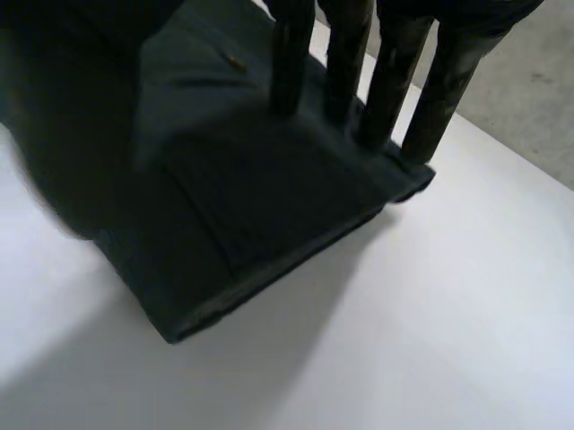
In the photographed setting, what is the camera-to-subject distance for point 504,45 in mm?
546

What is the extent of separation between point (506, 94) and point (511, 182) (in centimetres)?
17.9

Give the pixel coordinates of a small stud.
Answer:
(235, 63)

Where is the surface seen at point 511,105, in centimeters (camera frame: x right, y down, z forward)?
(37.4, -17.6, 57.5)

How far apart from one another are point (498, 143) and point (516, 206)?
178 millimetres

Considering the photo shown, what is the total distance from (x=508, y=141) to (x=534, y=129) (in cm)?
4.0

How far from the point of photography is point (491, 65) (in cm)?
56.6

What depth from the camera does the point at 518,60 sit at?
0.546 meters

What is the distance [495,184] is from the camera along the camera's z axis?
1.510 ft

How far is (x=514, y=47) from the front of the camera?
0.543 meters

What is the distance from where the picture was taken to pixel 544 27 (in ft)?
1.693

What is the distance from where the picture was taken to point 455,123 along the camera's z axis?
1.859 ft

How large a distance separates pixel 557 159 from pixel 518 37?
0.208 metres

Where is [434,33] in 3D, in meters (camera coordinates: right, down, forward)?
(0.253, -0.300, 0.589)

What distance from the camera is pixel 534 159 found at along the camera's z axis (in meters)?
0.592
